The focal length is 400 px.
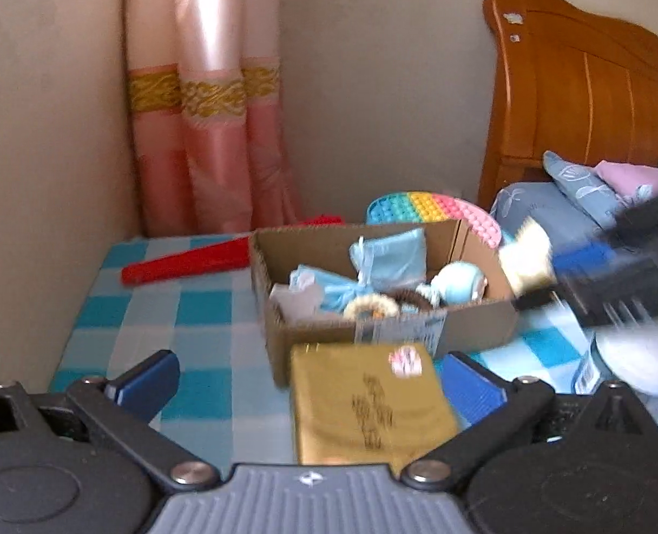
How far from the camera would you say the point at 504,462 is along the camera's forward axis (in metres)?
0.060

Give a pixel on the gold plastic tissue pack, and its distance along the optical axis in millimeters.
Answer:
(369, 404), 224 millimeters

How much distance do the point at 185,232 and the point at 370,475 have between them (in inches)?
25.05

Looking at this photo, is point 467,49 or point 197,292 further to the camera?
point 467,49

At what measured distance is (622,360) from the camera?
244 millimetres

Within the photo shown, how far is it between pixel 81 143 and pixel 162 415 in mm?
313

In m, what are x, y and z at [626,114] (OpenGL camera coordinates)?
(1.093, 0.541, -1.089)

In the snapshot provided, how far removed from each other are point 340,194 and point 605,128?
968 millimetres

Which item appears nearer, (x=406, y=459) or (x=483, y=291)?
(x=406, y=459)

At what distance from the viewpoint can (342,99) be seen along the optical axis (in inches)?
43.05

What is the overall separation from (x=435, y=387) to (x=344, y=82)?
102.6cm

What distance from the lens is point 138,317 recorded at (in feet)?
1.205

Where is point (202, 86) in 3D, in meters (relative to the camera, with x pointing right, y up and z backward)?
(-0.161, 0.234, -0.465)

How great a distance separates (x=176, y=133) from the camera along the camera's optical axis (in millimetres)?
558

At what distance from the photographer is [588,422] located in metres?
0.067

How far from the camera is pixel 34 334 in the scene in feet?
0.866

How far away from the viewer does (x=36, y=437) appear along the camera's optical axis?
0.059m

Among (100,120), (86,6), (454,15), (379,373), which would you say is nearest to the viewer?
(379,373)
